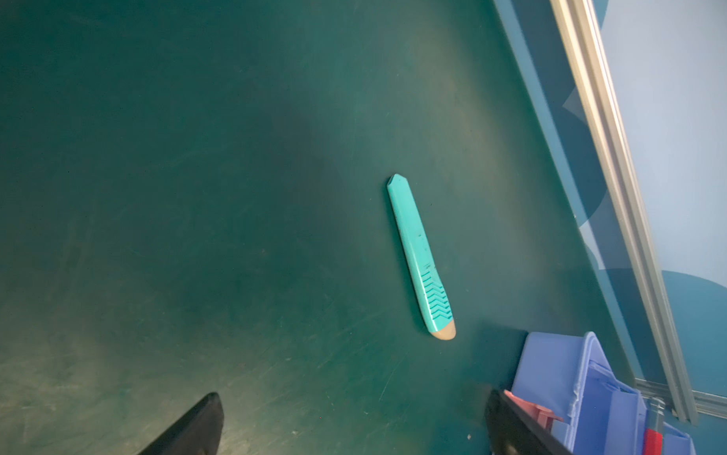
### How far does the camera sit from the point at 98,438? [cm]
Around 11.5 centimetres.

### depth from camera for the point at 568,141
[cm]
Around 45.8 centimetres.

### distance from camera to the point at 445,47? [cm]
Around 31.8 centimetres.

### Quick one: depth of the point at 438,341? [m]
Around 0.260 metres.

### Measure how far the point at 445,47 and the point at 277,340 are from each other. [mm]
Around 336 millimetres.

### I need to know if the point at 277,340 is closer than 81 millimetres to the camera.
No.

